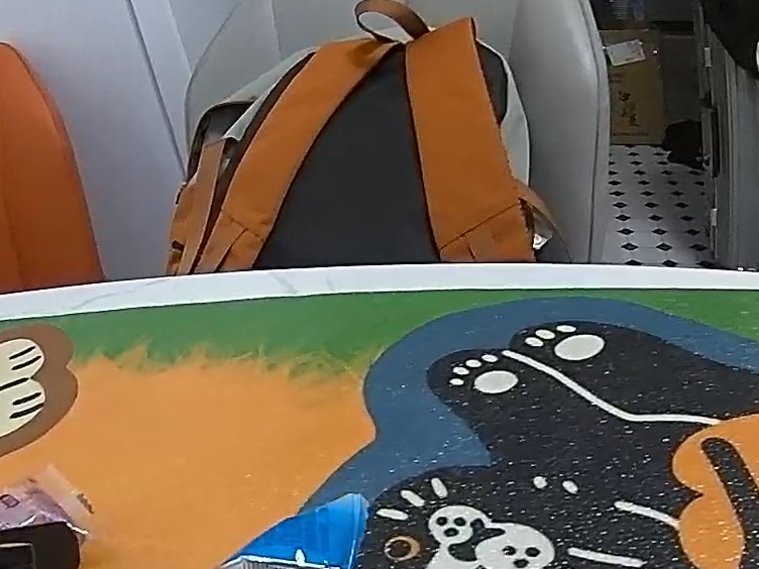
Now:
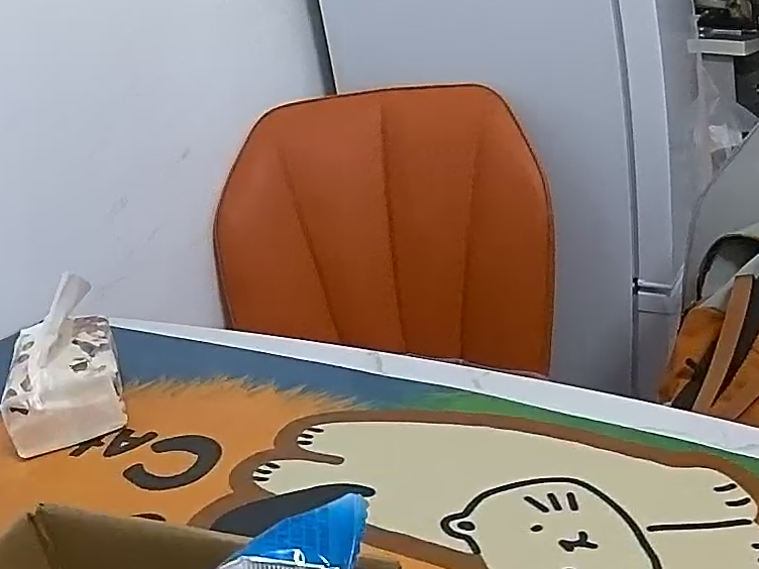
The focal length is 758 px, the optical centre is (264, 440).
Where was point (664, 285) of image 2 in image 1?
hidden
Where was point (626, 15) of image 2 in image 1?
out of view
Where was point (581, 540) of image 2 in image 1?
out of view
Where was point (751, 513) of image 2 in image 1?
[37, 369]
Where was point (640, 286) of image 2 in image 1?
hidden
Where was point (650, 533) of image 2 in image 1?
out of view
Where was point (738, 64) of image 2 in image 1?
out of view
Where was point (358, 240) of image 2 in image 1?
out of view
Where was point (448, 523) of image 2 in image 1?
out of view
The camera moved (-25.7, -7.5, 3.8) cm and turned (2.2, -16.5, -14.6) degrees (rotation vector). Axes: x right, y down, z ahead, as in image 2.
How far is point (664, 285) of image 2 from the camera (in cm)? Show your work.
Same point in image 1: hidden, so can't triangulate
Depth by eye ≈ 95.5 cm
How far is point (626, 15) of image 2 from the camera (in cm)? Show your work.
Same point in image 1: out of view, so can't triangulate
Depth by eye ≈ 79.1 cm
